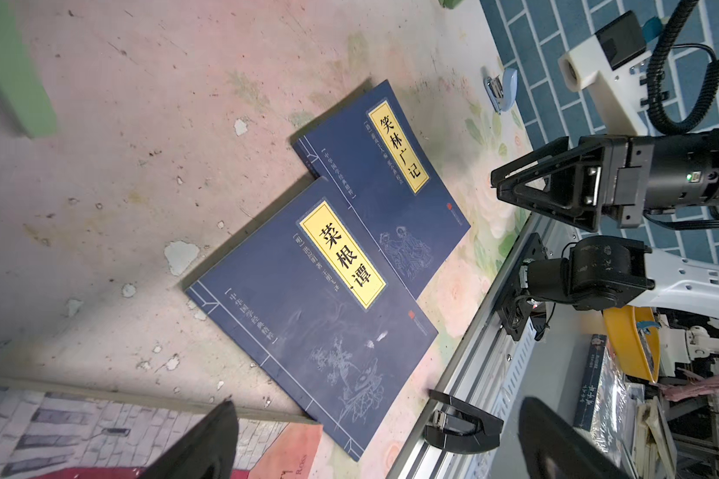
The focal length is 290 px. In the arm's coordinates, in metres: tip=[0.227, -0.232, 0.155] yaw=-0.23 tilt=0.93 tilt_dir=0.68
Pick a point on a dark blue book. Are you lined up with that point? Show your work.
Dark blue book: pixel (306, 296)
Where the gripper would land if lowered vertically: (240, 360)
Offset right in the picture: about 0.041 m
Offset up in the picture: about 0.040 m
Picture right, in the arm's axes = (cos(yaw), sin(yaw)) = (cos(-0.23), sin(-0.23)) = (0.974, -0.228)
Picture up, in the arm's axes = (-sin(yaw), cos(yaw)) = (0.228, 0.974)
Move = offset right * picture right + offset up * picture up = 0.041 * (0.974, -0.228) + 0.040 * (0.228, 0.974) = (0.049, 0.030) m
Goal = tip + move = (0.227, -0.232) + (0.049, 0.030) = (0.276, -0.202) m
Length of the move = sqrt(0.049^2 + 0.030^2) = 0.057 m
Lined up (within 0.02 m)? 0.057 >= 0.02, so no
